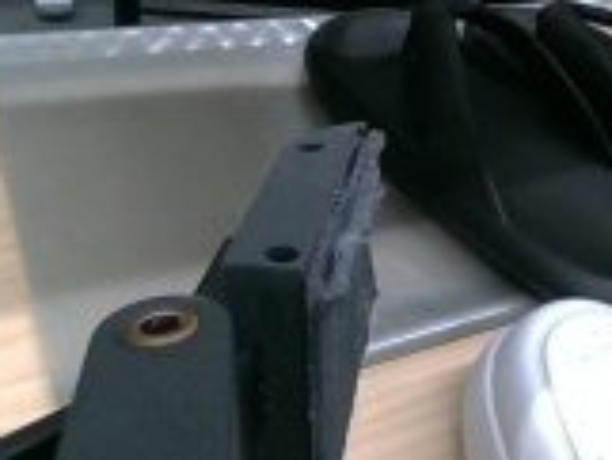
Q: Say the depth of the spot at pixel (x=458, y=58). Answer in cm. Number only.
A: 41.5
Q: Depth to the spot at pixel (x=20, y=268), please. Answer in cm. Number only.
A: 35.5
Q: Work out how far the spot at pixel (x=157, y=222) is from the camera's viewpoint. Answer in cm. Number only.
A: 37.7
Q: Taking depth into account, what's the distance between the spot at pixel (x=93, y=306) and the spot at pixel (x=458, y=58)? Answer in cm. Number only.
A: 21.0
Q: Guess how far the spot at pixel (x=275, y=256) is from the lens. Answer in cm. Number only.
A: 8.0
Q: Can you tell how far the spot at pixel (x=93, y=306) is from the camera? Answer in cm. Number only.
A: 33.9
